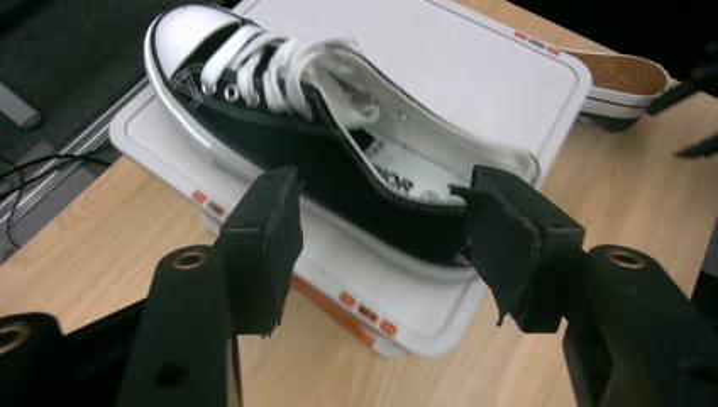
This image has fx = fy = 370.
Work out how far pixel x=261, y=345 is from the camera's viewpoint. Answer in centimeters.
About 35.1 centimeters from the camera.
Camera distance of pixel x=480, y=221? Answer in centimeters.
Roughly 10.5 centimeters from the viewpoint.
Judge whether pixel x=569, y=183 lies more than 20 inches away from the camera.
nope
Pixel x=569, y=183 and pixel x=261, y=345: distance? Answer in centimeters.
38.1 centimeters
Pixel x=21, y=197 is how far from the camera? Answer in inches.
Its depth is about 43.1 inches.
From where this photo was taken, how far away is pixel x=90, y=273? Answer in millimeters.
Maybe 376 millimeters.
